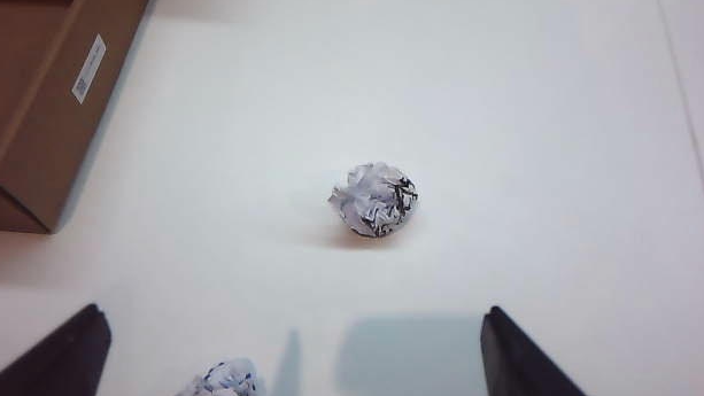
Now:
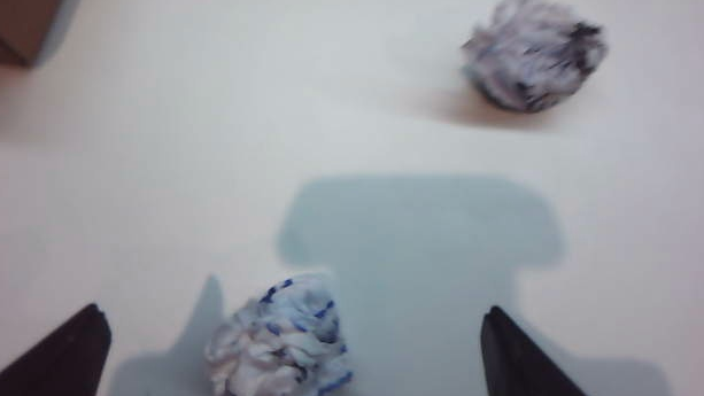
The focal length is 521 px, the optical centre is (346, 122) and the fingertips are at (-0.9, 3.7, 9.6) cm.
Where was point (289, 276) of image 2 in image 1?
[222, 360]
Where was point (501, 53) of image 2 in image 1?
[355, 201]
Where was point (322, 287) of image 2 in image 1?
[243, 364]
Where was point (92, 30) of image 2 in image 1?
[93, 204]
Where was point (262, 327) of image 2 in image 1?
[201, 388]
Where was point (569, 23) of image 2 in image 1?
[396, 179]
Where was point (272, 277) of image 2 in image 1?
[211, 362]
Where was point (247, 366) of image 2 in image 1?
out of view
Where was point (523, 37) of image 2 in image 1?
[371, 189]
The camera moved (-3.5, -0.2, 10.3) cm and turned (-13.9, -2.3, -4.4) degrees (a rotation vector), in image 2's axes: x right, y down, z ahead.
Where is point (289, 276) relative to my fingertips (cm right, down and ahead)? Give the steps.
In image 1: (222, 360)
Lens distortion: small
Corrected for the turn = (222, 360) rotated by (13.9, 2.3, 4.4) degrees = (240, 210)
Parallax in y = 210 - 276 = -66 px
Pixels from centre = 210 - 122 = 88 px
Depth = (focal length * move down - pixels from centre * move ahead) / parallax = (521 * (-0.2) - 88 * 10.3) / (-66) = (-104.2 - 906.4) / (-66) = -1010.6 / (-66) = 15.3 cm
Right of the camera = (x - centre x) * depth / focal length = (289 - 346) * 15.3 / 521 = -1.7 cm
Down from the camera = (y - centre y) * depth / focal length = (276 - 122) * 15.3 / 521 = 4.5 cm
Offset = (right, down, depth) - fingertips = (-1.7, 4.5, 15.3) - (-0.9, 3.7, 9.6) = (-0.8, 0.8, 5.7) cm
Would closing now pinch that exact spot? no
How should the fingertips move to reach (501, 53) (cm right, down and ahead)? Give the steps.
In image 1: (355, 201)
Lens distortion: small
Corrected for the turn = (355, 201) rotated by (13.9, 2.3, 4.4) degrees = (375, 75)
Parallax in x = 375 - 501 = -126 px
Pixels from centre = 375 - 346 = 29 px
Depth = (focal length * move right - pixels from centre * move ahead) / parallax = (521 * (-3.5) - 29 * 10.3) / (-126) = (-1823.5 - 298.7) / (-126) = -2122.2 / (-126) = 16.8 cm
Right of the camera = (x - centre x) * depth / focal length = (501 - 346) * 16.8 / 521 = 5.0 cm
Down from the camera = (y - centre y) * depth / focal length = (53 - 122) * 16.8 / 521 = -2.2 cm
Offset = (right, down, depth) - fingertips = (5.0, -2.2, 16.8) - (-0.9, 3.7, 9.6) = (5.9, -5.9, 7.2) cm
Would closing now pinch that exact spot? no
